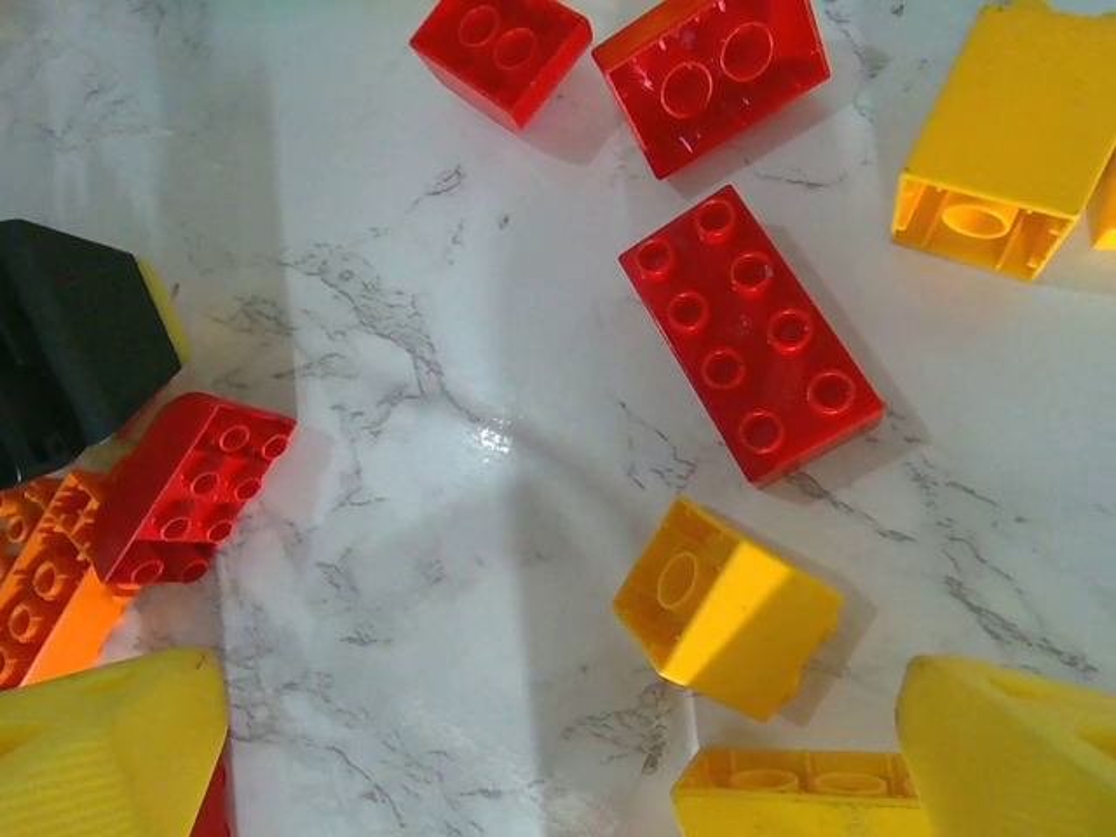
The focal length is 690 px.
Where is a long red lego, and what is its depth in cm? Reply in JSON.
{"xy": [176, 496], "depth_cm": 19.7}
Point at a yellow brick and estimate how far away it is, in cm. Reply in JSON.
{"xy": [726, 619], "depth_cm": 13.5}
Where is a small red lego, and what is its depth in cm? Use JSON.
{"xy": [501, 53], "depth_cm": 19.0}
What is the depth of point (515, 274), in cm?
20.0
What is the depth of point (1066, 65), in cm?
12.7
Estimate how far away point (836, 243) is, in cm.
16.7
